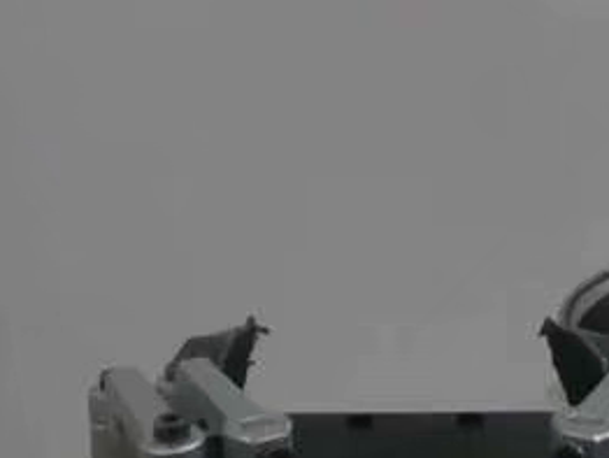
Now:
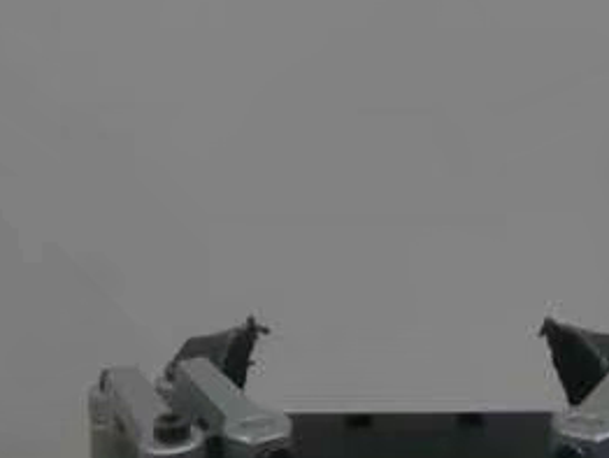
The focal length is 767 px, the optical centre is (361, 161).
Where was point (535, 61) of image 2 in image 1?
[427, 57]
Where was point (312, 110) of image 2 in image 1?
[197, 101]
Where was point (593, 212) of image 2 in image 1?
[484, 212]
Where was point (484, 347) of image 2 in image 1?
[372, 348]
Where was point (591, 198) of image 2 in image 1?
[482, 197]
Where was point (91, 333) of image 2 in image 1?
out of view
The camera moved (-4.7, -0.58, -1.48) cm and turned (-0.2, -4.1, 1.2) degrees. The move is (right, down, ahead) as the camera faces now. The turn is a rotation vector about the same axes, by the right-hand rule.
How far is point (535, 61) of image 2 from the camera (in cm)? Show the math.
Match in image 1: (427, 57)
Lens distortion: small
Corrected for the turn = (427, 57) rotated by (0.2, 4.1, -1.2) degrees = (481, 51)
Parallax in x = 481 - 535 = -54 px
Pixels from centre = 481 - 361 = 120 px
Depth = (focal length * move right - pixels from centre * move ahead) / parallax = (767 * (-4.7) - 120 * (-1.48)) / (-54) = (-3604.9 - (-177.6)) / (-54) = -3427.3 / (-54) = 63.5 cm
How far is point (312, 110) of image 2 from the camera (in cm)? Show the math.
Match in image 1: (197, 101)
Lens distortion: small
Corrected for the turn = (197, 101) rotated by (0.2, 4.1, -1.2) degrees = (252, 102)
Parallax in x = 252 - 312 = -60 px
Pixels from centre = 252 - 361 = -109 px
Depth = (focal length * move right - pixels from centre * move ahead) / parallax = (767 * (-4.7) - (-109) * (-1.48)) / (-60) = (-3604.9 - 161.32) / (-60) = -3766.22 / (-60) = 62.8 cm
